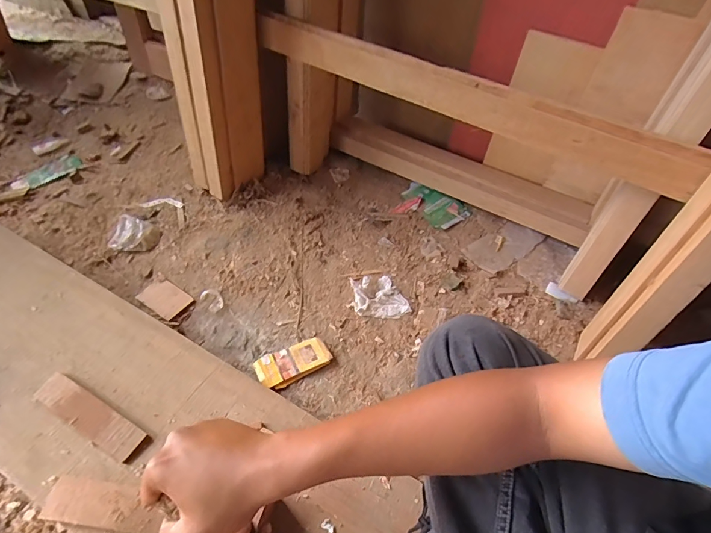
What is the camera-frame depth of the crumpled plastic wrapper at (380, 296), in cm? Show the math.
Edge pixels: (351, 304), (410, 304)
Actual size parallel to the image plane ~ 11.7 cm
Apparent size = 410 - 351 = 59 px
Focal length ~ 390 px
Depth = focal length * actual size / apparent size = 390 * 11.7 / 59 = 77.3 cm
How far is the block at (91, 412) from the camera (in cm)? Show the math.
Edge pixels: (43, 383), (135, 451)
Actual size parallel to the image plane ~ 16.7 cm
Apparent size = sqrt((135 - 43)**2 + (451 - 383)**2) = 114 px
Depth = focal length * actual size / apparent size = 390 * 16.7 / 114 = 57.1 cm
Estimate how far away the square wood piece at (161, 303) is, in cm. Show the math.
Edge pixels: (147, 286), (181, 312)
Actual size parallel to the image plane ~ 8.3 cm
Apparent size = sqrt((181 - 147)**2 + (312 - 286)**2) = 43 px
Depth = focal length * actual size / apparent size = 390 * 8.3 / 43 = 75.3 cm
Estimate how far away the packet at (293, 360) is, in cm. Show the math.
Edge pixels: (258, 380), (325, 344)
Actual size parallel to the image plane ~ 13.2 cm
Apparent size = sqrt((325 - 258)**2 + (380 - 344)**2) = 76 px
Depth = focal length * actual size / apparent size = 390 * 13.2 / 76 = 67.7 cm
